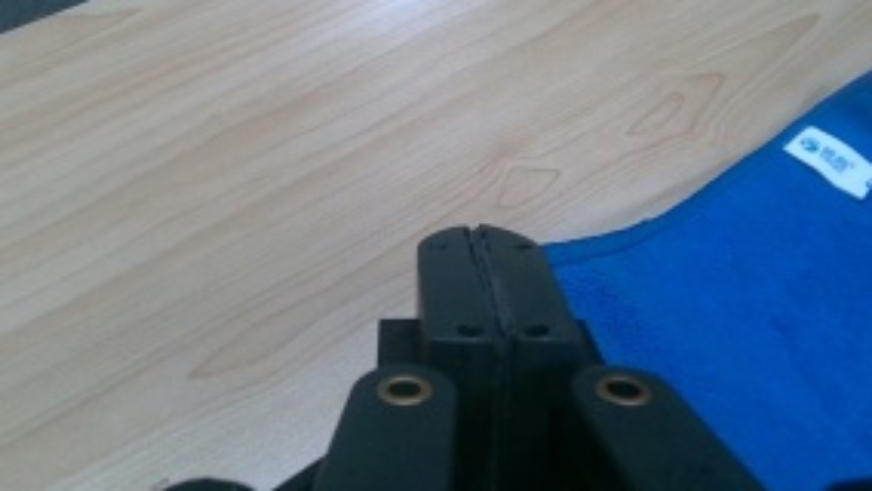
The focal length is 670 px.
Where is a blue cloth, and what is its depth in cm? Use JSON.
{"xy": [833, 323], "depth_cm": 23.6}
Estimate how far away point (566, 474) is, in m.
0.077
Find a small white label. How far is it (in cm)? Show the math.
Location: (833, 161)
Opposite edges: (799, 135), (871, 187)
Apparent size = √((871 - 799)² + (187 - 135)²) = 89 px
True size ≈ 3.4 cm
Distance from the camera = focal length · true size / apparent size = 670 · 3.4 / 89 = 25.6 cm
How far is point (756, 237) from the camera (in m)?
0.251
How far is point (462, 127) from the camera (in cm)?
27.2
